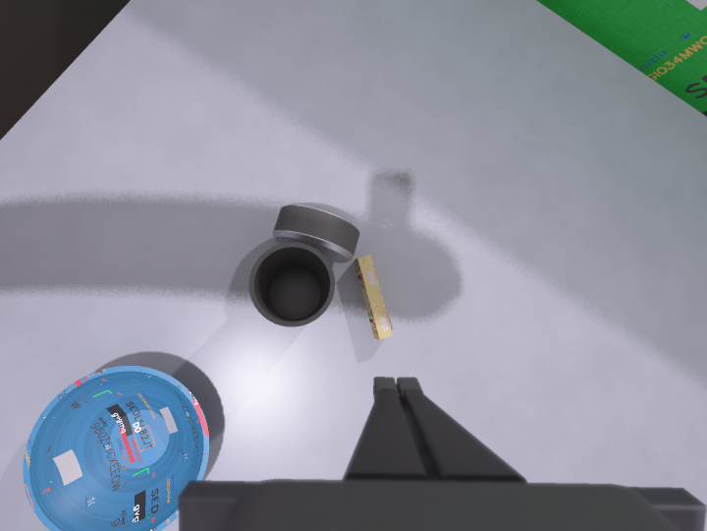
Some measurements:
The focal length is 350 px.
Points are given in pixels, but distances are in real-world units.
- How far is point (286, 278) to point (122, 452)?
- 230 mm
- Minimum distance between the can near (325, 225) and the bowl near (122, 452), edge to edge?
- 159 mm
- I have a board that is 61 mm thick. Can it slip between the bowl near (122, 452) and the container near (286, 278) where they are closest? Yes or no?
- Yes
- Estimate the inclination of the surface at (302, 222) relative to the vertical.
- 71°
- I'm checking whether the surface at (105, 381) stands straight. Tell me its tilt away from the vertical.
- 39°
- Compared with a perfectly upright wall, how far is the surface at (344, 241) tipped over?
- 49°
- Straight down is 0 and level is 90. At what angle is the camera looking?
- 12°
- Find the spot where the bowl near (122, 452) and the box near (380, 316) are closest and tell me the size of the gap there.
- 181 mm
